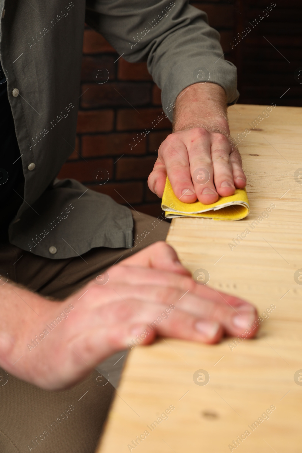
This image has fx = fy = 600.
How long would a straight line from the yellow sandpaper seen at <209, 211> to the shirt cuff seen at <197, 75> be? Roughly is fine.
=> 30 centimetres
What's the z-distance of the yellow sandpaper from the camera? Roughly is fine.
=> 67 centimetres
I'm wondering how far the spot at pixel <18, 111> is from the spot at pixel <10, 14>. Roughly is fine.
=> 14 centimetres
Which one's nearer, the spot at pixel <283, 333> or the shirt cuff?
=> The spot at pixel <283, 333>
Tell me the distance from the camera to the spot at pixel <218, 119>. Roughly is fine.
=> 80 centimetres
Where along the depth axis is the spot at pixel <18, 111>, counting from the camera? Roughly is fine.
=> 87 centimetres
